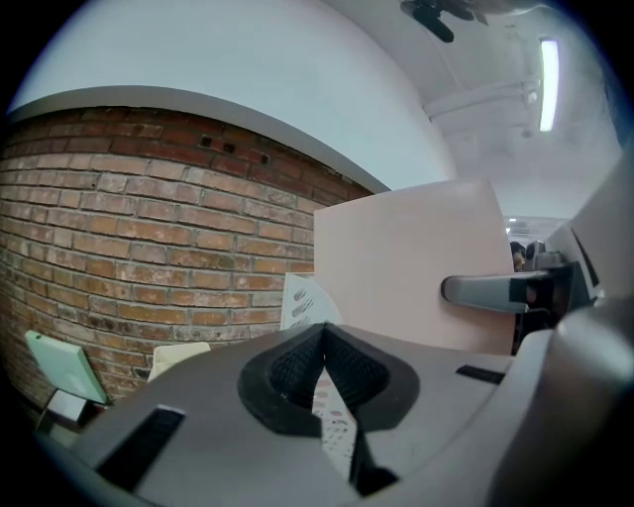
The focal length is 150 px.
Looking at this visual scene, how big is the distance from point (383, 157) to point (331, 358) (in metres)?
0.752

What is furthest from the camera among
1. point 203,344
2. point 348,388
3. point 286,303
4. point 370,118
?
point 370,118

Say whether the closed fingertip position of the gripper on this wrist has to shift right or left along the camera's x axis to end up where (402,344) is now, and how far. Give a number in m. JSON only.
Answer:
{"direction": "right", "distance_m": 0.040}

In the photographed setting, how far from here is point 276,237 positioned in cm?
48.1

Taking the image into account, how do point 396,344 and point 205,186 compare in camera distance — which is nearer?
point 396,344

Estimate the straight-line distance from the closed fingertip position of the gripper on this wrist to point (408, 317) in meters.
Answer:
0.093

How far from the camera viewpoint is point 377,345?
73 mm

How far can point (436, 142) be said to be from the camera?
3.983 feet

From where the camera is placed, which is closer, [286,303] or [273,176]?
[286,303]

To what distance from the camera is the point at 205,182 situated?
341 mm

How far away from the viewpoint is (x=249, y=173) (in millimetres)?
409

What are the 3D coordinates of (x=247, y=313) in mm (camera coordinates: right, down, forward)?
(-237, 200, 436)

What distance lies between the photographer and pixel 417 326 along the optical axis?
0.135 metres

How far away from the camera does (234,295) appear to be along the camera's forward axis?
41.2 centimetres

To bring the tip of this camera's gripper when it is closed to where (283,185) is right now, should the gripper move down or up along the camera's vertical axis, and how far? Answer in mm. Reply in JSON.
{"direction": "up", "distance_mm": 280}

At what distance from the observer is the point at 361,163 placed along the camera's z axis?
0.493m

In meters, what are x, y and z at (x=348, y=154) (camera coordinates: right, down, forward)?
(0.094, -0.331, 0.454)

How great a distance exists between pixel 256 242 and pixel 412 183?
2.954 ft

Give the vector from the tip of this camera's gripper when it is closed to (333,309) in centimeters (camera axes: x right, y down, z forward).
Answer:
(0.7, 1.5, 5.9)

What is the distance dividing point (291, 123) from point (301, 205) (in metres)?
0.267

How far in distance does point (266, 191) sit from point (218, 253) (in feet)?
0.792

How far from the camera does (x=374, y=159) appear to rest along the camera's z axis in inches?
21.34

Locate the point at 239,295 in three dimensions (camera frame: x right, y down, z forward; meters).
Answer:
(-0.252, 0.136, 0.421)

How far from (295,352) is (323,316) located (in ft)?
0.352

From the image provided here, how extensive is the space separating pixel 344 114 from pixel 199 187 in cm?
54.9

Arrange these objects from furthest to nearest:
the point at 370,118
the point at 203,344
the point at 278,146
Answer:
the point at 370,118 > the point at 278,146 > the point at 203,344
